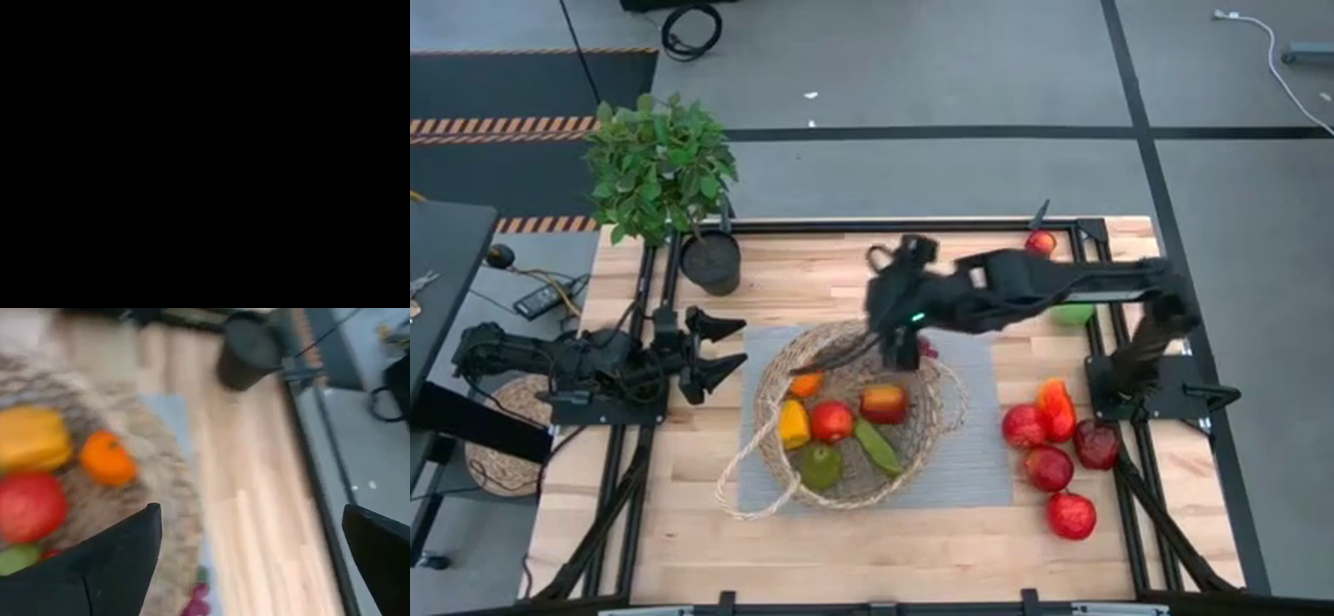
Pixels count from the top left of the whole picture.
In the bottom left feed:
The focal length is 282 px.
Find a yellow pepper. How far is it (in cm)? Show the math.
Position in the image: (30, 438)
Edge pixels: (28, 405), (31, 470)
Apparent size = √((31 − 28)² + (470 − 405)²) = 65 px
Actual size ≈ 7.5 cm
Depth = focal length × actual size / apparent size = 282 × 7.5 / 65 = 32.5 cm
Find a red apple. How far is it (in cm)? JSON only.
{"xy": [29, 506], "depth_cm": 27.5}
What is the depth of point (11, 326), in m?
0.40
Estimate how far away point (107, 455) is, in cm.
33.4
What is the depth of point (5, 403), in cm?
31.8
